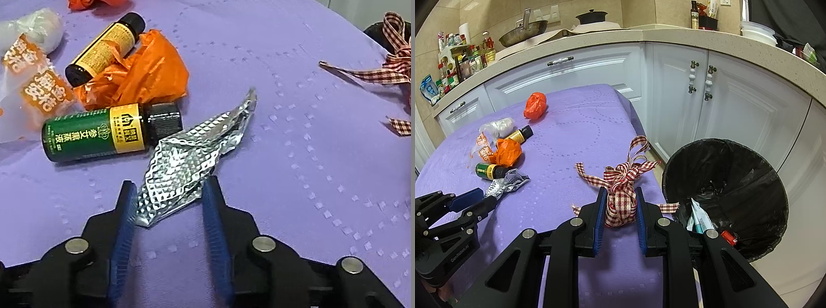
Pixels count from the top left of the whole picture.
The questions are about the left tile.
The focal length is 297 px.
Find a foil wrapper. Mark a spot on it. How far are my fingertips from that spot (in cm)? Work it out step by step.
Where the fingertips would meet: pixel (168, 193), depth ≈ 13.1 cm
Foil wrapper: pixel (194, 158), depth ≈ 13.1 cm
Ahead = object depth - fingertip depth = 13.1 - 13.1 = 0.0 cm
Right of the fingertips ≈ 1.1 cm
Down from the fingertips ≈ -1.6 cm
Straight-line distance = sqrt(ahead^2 + right^2 + down^2) = sqrt(0.0^2 + 1.1^2 + (-1.6)^2) = 1.9 cm
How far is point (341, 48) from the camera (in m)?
0.19
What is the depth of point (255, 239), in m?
0.08
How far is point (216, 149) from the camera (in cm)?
13.4
